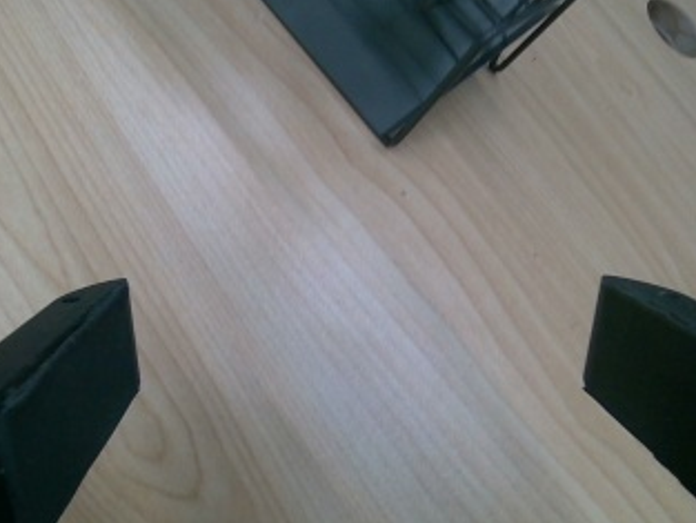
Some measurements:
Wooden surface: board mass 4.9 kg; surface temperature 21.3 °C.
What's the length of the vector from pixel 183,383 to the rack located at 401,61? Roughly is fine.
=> 15 cm
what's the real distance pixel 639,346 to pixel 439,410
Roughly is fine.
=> 10 cm
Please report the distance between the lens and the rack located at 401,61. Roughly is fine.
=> 20 cm
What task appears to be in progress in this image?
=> No specific task is evident, as the open gripper is simply positioned above the surface and holds nothing.
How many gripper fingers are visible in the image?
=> Two gripper fingers are visible.
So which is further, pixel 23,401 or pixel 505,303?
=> pixel 505,303
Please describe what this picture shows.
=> The picture shows a light wood-grain surface viewed from above, with part of a dark rack-like object at the top, part of a shiny metallic object in the upper right corner, and two dark gripper fingers at the left and right edges.
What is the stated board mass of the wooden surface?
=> 4.9 kg
